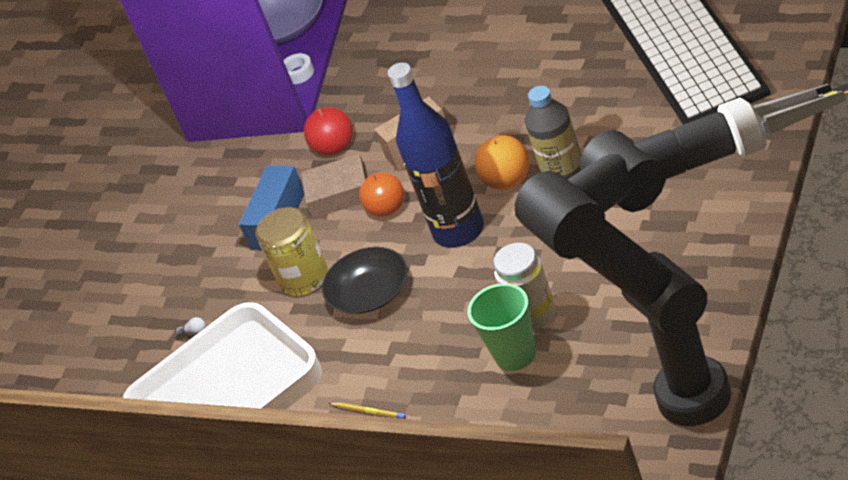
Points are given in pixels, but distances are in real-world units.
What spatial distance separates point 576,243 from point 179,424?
0.503 metres

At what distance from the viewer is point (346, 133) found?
10.628 feet

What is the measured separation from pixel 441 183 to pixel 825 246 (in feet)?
4.643

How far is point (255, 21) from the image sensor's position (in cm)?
318.0

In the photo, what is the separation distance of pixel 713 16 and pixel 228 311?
0.840 meters

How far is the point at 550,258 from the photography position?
2.997 meters

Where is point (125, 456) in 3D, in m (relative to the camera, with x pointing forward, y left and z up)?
(2.610, 0.355, -0.257)

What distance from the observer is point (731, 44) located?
125.25 inches

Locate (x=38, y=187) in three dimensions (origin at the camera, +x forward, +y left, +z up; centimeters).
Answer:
(341.3, 59.9, 8.2)

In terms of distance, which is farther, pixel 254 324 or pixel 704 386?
pixel 254 324

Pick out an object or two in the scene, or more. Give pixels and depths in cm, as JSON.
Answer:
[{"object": "block", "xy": [271, 198], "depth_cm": 315.9}, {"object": "jar", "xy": [527, 278], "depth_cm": 284.5}]

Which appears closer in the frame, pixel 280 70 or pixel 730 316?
pixel 730 316

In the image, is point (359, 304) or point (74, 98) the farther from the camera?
point (74, 98)

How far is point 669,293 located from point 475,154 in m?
0.680

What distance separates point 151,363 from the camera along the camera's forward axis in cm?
306.8

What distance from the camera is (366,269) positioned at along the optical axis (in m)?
3.072

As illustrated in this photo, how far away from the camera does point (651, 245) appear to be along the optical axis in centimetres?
296.2

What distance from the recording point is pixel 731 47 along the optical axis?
124.89 inches
